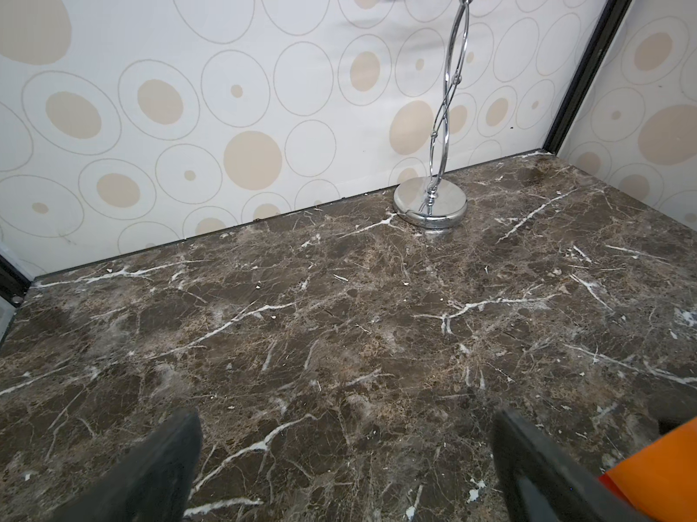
Query: what depth is point <190, 308> at
Answer in millimetres. Tell me briefly.
Result: 431 mm.
Query: Is point <620, 354> at less than 700 mm from the camera?
Result: yes
Query: Find the distance between point <276, 130> and the camera. Answer in millimetres. Tell me briefly.
Result: Maybe 521 mm.
Query: Work out how far point <268, 19> is from the camera's viewpoint. Answer in millimetres. Answer in a sentence.
Result: The depth is 425 mm.
Query: hey which is further back, point <476, 225> or point <87, 66>
Answer in a sentence.
Result: Point <476, 225> is the farther one.
Query: Tell me how far into the scene point <652, 192> sits, measured from the camera. Answer in millimetres. Answer in a sentence.
Result: That's 635 mm.
Query: Between point <87, 66> and point <652, 192>, how far is it? Answer in millimetres. Tell me briefly.
Result: About 1032 mm apart.
